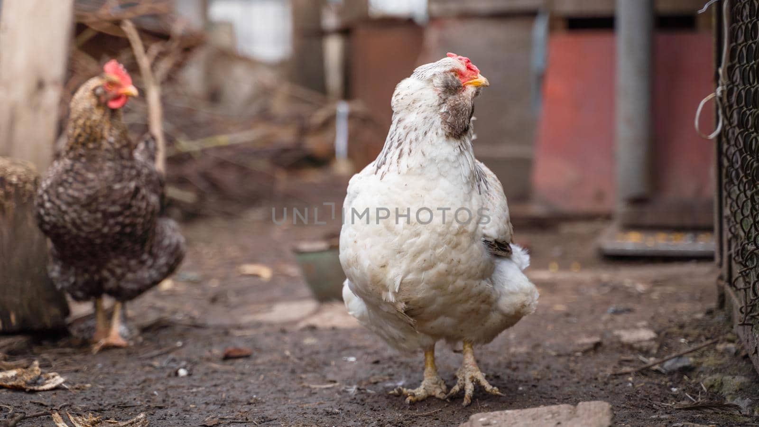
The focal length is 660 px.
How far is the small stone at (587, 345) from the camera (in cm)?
352.7
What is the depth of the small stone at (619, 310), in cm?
405.9
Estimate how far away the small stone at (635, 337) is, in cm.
352.7
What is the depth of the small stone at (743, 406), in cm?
264.6
